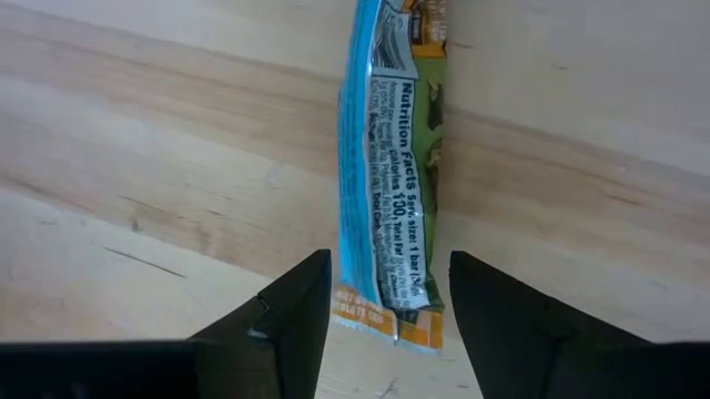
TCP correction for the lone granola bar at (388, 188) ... left 0.1in, then up 1.0in
